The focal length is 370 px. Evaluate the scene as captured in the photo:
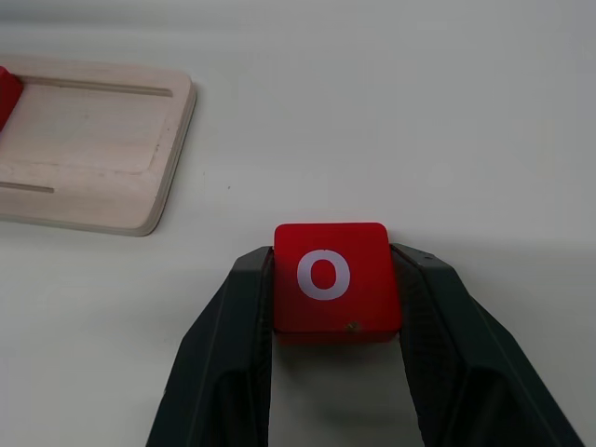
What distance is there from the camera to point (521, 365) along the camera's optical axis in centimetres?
6.1

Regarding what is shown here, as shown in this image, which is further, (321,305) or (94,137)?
(94,137)

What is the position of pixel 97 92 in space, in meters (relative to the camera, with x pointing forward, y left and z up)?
(0.133, 0.072, 0.048)

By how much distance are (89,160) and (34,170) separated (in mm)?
18

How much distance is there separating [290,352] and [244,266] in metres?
0.036

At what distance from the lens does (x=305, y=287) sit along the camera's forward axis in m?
0.090

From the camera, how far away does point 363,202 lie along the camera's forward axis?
0.119 m

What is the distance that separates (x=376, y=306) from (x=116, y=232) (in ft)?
0.266

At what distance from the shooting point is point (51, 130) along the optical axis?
12.7 centimetres

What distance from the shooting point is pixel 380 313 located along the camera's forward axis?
3.43 inches

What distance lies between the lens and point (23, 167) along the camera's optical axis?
0.395 ft

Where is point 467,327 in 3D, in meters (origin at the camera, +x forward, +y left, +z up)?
(0.063, -0.030, -0.018)

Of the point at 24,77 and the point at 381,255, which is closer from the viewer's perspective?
the point at 381,255

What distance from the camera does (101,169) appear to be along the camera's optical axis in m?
0.120

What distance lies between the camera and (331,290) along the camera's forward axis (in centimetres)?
9.0

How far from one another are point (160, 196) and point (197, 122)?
0.106 ft

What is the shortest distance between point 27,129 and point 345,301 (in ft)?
0.406

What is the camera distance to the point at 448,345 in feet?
0.205

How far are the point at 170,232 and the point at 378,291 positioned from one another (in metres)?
0.066

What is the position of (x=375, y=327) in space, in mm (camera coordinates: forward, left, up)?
(86, -19, -24)

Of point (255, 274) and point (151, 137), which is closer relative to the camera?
point (255, 274)
